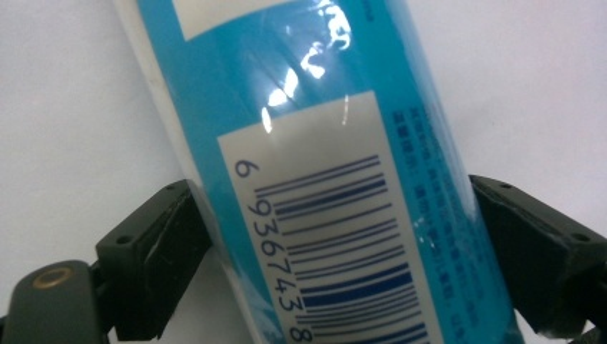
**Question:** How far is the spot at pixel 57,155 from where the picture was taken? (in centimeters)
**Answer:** approximately 9.2 cm

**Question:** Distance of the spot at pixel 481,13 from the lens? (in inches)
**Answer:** approximately 4.6 in

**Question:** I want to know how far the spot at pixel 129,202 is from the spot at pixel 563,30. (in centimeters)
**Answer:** approximately 17.4 cm

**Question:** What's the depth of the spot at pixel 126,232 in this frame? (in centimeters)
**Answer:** approximately 6.1 cm

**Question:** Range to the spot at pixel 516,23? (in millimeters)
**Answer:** approximately 120 mm

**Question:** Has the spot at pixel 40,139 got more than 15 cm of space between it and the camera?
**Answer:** no

